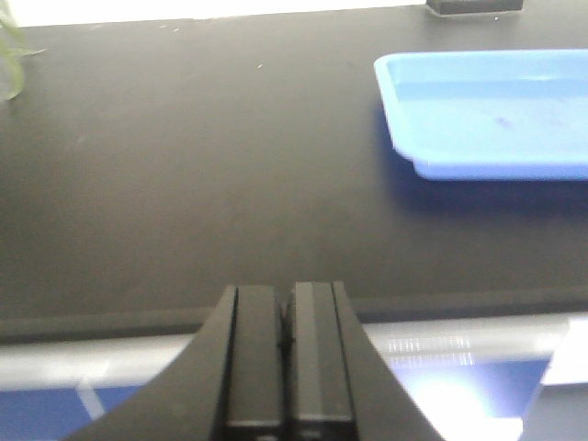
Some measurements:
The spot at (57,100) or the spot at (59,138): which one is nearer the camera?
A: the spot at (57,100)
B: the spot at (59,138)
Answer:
B: the spot at (59,138)
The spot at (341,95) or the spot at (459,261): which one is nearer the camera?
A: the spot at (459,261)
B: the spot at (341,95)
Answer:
A: the spot at (459,261)
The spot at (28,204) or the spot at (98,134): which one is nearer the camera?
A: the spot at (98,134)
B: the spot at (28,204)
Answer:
B: the spot at (28,204)
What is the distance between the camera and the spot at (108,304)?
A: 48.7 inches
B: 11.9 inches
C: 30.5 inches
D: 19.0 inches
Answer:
B: 11.9 inches
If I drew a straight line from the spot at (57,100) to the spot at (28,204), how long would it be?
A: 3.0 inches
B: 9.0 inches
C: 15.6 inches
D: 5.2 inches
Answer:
B: 9.0 inches
